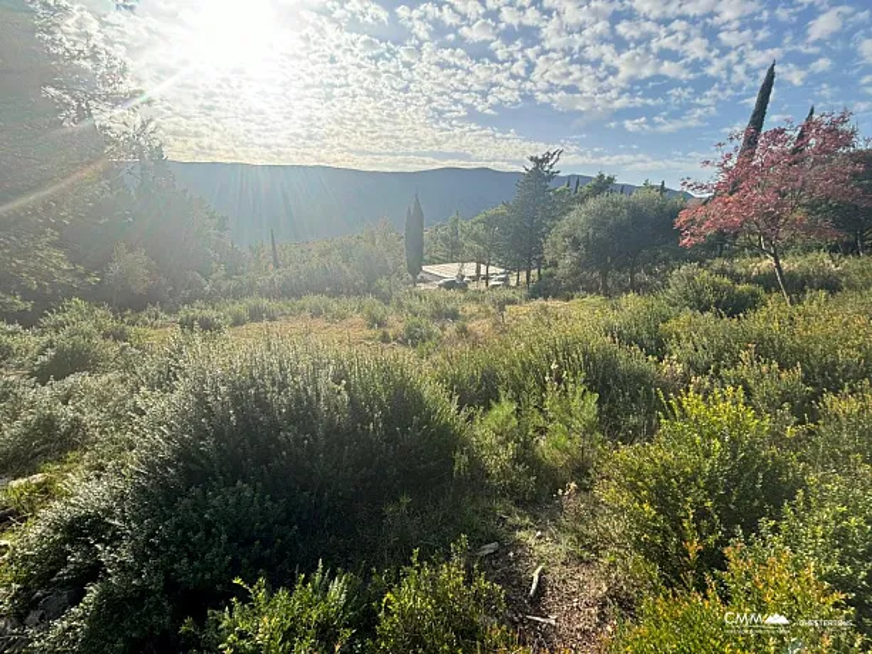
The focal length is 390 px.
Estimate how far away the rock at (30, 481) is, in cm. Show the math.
Opposite edges: (7, 485), (48, 476)
Actual size ≈ 34.1 cm
Size in the image = √((48 - 7)² + (485 - 476)²) = 42 px
Distance from the camera = focal length × actual size / size in the image = 390 × 34.1 / 42 = 316.6 cm
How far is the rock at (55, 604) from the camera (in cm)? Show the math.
Opposite edges: (44, 614), (75, 592)
Actual size ≈ 20.0 cm
Size in the image = √((75 - 44)² + (614 - 592)²) = 38 px
Distance from the camera = focal length × actual size / size in the image = 390 × 20.0 / 38 = 205.3 cm
